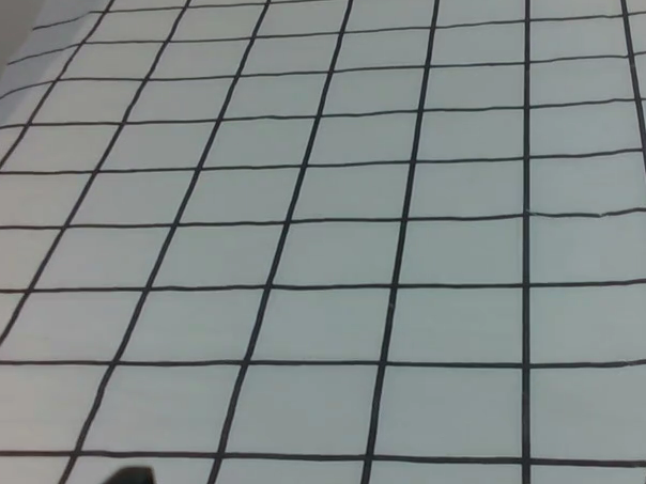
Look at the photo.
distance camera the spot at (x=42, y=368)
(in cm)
About 34.7 centimetres.

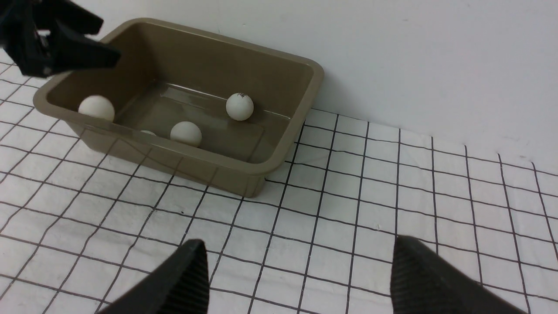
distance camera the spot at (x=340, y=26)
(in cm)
About 52.6 centimetres.

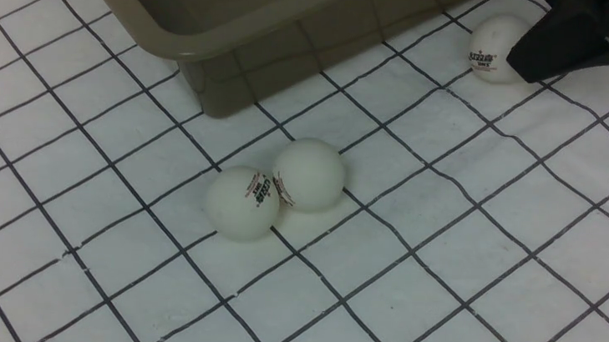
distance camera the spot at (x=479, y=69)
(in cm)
About 47.5 centimetres.

